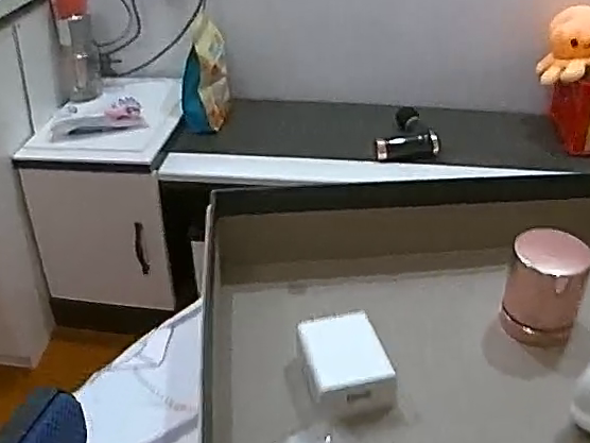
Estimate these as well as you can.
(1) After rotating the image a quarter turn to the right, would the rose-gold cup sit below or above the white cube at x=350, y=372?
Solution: below
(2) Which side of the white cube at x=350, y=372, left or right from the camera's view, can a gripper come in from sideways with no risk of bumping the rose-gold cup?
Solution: left
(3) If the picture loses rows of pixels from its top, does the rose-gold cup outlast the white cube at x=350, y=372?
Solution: no
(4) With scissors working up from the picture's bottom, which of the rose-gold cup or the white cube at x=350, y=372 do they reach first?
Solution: the white cube
